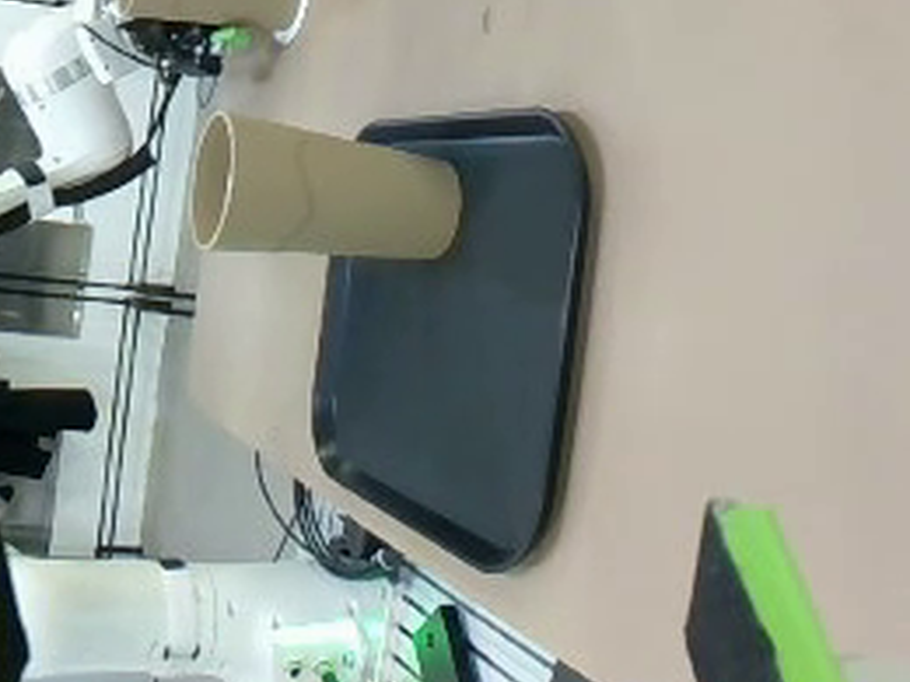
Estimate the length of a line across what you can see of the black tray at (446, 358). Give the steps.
Physical size ≈ 26.6 cm
Edges: (426, 533), (475, 116)
Apparent size = √((475 - 426)² + (533 - 116)²) = 420 px
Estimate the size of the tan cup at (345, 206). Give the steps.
Physical size ≈ 17.0 cm
Edges: (195, 176), (455, 228)
Apparent size = √((455 - 195)² + (228 - 176)²) = 265 px
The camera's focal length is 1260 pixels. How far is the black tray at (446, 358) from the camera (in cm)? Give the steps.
Depth = focal length · physical size / apparent size = 1260 · 26.6 / 420 = 79.8 cm
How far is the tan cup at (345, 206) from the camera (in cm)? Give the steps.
Depth = focal length · physical size / apparent size = 1260 · 17.0 / 265 = 80.8 cm
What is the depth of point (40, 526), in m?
4.608
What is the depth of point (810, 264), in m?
0.496
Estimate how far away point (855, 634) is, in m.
0.435
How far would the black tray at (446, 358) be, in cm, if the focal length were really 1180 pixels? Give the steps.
Depth = focal length · physical size / apparent size = 1180 · 26.6 / 420 = 74.7 cm
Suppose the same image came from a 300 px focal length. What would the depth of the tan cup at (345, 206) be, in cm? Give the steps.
Depth = focal length · physical size / apparent size = 300 · 17.0 / 265 = 19.2 cm
